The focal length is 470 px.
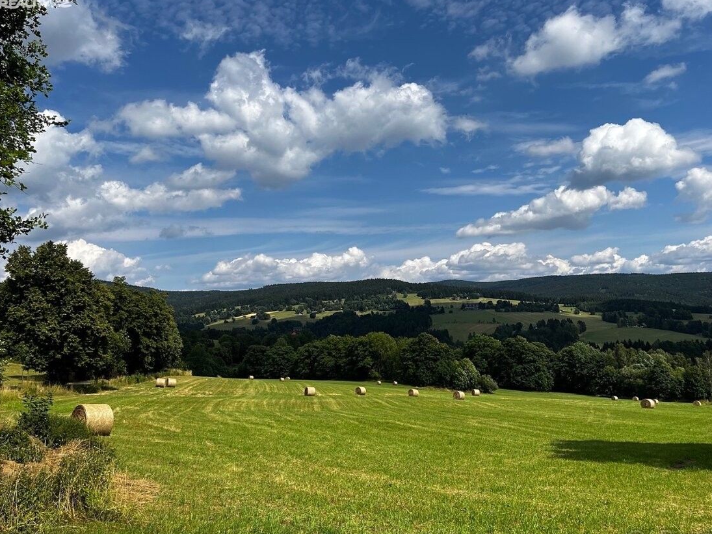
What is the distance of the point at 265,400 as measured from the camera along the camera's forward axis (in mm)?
41264

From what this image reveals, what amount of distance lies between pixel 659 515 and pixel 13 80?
2169 cm

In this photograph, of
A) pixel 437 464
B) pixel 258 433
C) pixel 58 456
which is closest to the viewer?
pixel 58 456

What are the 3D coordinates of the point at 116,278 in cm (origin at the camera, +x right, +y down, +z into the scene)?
(-3095, 154, 6096)

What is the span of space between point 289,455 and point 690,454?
1664 cm

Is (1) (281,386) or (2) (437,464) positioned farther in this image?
(1) (281,386)

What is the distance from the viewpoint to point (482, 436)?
23614 mm

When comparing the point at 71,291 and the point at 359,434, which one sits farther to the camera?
the point at 71,291

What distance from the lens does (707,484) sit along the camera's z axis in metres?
14.0

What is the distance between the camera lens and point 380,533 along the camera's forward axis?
930 cm

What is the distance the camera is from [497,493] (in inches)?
493

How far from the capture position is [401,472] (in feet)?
49.0

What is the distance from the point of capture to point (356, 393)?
184ft

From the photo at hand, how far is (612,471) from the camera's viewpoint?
1567cm

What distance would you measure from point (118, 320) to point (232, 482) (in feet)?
171

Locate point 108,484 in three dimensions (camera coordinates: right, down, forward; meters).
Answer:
(-5.77, 5.08, 10.95)

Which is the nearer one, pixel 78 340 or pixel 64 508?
pixel 64 508

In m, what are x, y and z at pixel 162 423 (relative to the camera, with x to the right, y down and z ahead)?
(-10.37, 8.38, 25.11)

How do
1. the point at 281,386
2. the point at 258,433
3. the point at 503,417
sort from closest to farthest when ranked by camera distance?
the point at 258,433
the point at 503,417
the point at 281,386

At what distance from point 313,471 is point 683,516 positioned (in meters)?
9.82

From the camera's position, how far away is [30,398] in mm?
14431

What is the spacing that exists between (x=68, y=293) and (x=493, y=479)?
41.8 metres

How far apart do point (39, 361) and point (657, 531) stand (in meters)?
46.0
